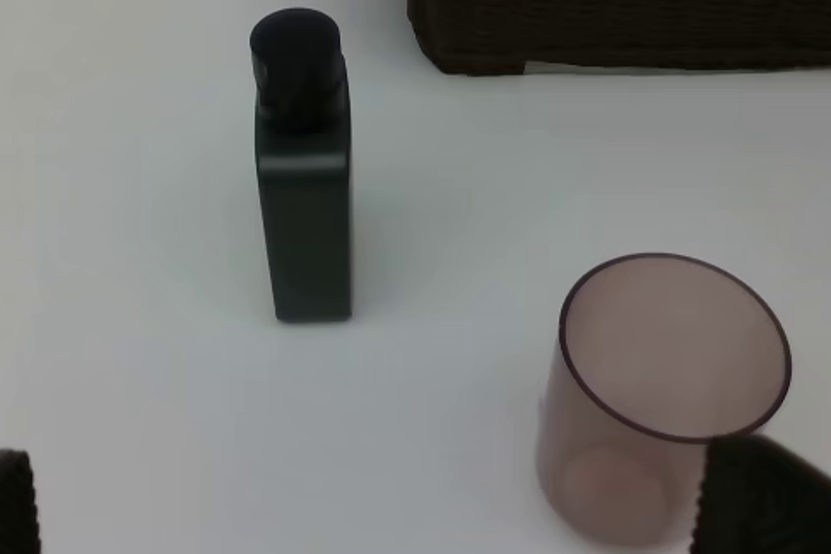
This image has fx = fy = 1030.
Prompt: Which horizontal direction should the mauve cup be moved so that it is in the centre of the image, not off to one side?
Response: left

Prompt: Is the gripper's fingertip position past the mauve cup after moving 36 centimeters forward? Write 1 for yes and 0 for no.
Response: 1

